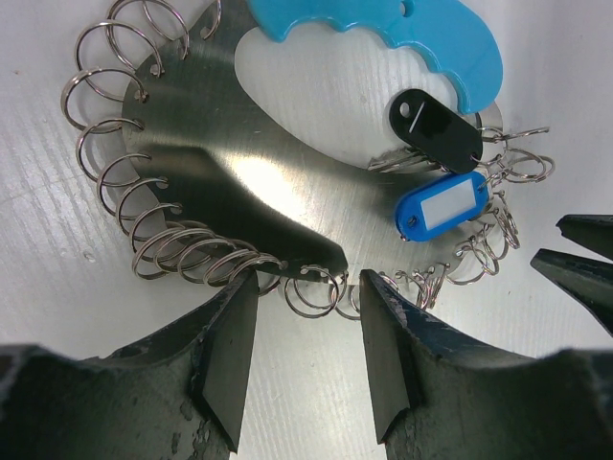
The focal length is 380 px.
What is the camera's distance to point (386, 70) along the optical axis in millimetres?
149

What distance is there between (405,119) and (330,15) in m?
0.05

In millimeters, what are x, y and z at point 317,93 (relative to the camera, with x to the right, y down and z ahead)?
(2, -51, 141)

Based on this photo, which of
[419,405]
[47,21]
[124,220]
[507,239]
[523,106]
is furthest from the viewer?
[507,239]

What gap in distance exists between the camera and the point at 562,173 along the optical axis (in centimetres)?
20.7

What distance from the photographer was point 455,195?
17.1 centimetres

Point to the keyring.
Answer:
[220,172]

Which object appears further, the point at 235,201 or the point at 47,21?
the point at 235,201

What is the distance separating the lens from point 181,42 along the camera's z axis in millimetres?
119

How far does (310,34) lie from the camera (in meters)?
0.13

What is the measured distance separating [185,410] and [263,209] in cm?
8.9

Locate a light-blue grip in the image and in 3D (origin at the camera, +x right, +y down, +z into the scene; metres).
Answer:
(382, 29), at (0.026, -0.075, 0.139)

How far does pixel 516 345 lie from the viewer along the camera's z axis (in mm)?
237

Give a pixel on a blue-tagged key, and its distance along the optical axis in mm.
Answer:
[442, 206], 169 mm

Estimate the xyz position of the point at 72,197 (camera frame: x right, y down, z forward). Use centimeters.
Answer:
(-7.8, -1.0, 12.0)

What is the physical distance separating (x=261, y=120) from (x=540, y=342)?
0.766 feet

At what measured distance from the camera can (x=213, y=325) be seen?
9.1 cm

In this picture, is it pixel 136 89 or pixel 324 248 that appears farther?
pixel 324 248

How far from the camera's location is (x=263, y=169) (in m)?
0.14

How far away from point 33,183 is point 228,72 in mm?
71

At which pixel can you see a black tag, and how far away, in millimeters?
[436,129], 160 millimeters
